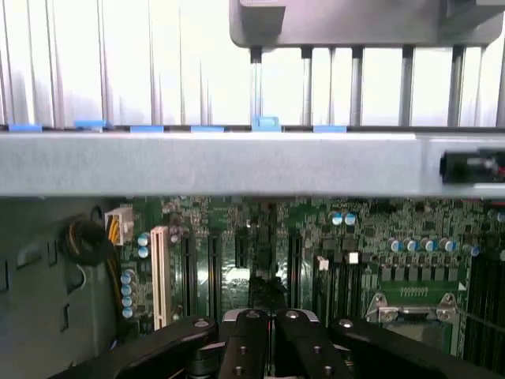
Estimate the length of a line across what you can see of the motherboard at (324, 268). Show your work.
Physical size: about 27.4 cm
Edge pixels: (120, 254), (469, 278)
Size in the image = sqrt((469 - 120)^2 + (278 - 254)^2) = 350 px
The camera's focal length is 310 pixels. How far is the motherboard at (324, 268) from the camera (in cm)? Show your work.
Distance from the camera = focal length * physical size / size in the image = 310 * 27.4 / 350 = 24.3 cm
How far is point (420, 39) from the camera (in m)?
0.24
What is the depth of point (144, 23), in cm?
23.9
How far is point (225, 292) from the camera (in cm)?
24.4
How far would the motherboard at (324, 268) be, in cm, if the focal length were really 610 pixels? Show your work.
Distance from the camera = focal length * physical size / size in the image = 610 * 27.4 / 350 = 47.8 cm
